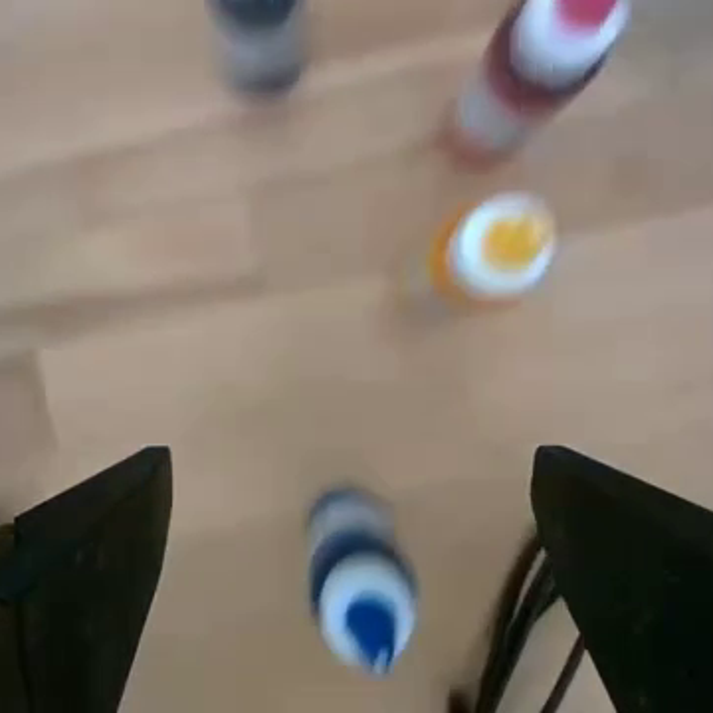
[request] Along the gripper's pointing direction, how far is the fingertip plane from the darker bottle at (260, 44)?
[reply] Around 162 millimeters
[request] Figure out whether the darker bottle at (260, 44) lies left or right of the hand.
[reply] Left
